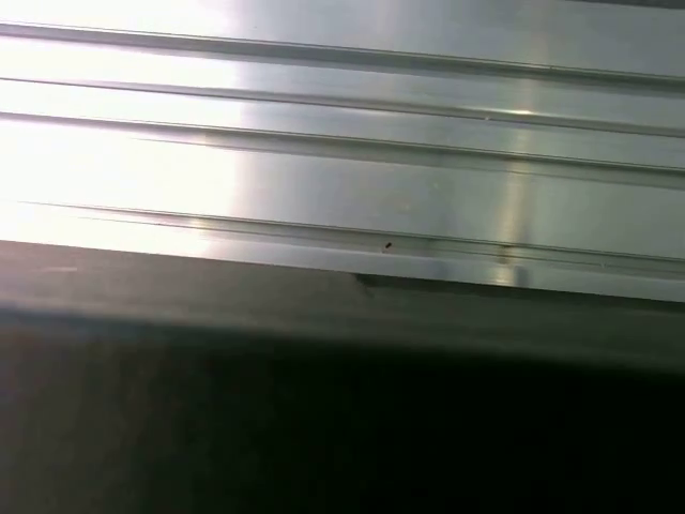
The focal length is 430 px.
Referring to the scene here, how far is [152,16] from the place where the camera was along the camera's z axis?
0.19 m

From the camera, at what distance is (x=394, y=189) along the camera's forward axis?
0.19m

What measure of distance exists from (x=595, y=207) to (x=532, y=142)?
0.04m

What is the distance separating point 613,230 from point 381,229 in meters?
0.11

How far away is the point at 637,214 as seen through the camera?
0.19 m

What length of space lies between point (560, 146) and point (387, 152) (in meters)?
0.08

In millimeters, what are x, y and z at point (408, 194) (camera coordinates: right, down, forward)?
(31, -31, 193)

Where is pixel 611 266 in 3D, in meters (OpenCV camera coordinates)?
(0.126, 0.001, 0.195)

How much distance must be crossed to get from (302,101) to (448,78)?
0.217ft

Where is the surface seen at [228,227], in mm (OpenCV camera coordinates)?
(-53, -17, 200)

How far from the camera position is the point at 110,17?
0.19 metres

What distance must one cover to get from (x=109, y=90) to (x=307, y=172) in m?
0.10

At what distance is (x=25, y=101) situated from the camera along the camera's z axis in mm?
190

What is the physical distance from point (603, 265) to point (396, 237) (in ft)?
0.32

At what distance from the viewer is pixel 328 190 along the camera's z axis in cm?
19.3

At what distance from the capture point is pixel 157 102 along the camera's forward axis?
190mm

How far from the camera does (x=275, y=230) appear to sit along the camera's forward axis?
0.20m

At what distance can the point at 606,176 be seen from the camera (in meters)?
0.19
